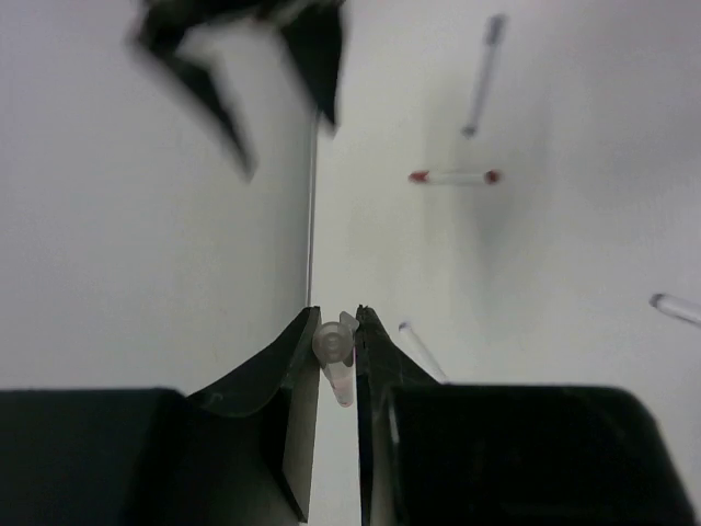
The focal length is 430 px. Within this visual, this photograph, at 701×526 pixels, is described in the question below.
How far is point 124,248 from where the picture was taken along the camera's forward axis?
62.5 cm

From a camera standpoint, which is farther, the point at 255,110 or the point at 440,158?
the point at 255,110

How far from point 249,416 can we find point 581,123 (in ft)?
1.30

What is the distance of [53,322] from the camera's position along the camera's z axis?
56.9cm

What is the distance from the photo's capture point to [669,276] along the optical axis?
299 millimetres

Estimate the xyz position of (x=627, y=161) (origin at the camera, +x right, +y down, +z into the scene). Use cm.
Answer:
(21.1, -7.9, 32.9)

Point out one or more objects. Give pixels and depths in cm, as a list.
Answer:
- thin pale pen (422, 350): 48.8 cm

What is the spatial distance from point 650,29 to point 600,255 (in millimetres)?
176

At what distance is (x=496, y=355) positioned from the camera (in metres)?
0.41

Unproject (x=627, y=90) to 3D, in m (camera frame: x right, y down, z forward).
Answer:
(0.215, -0.136, 0.334)

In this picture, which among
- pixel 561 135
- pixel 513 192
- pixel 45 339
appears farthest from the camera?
pixel 45 339

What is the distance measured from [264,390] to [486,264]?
381 mm

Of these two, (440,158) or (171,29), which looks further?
(440,158)

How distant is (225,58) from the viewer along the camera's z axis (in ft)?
2.41

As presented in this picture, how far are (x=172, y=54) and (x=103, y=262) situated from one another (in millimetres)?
452

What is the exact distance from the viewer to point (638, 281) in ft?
1.03

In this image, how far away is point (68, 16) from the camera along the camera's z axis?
0.61 meters

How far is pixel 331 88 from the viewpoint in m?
0.28
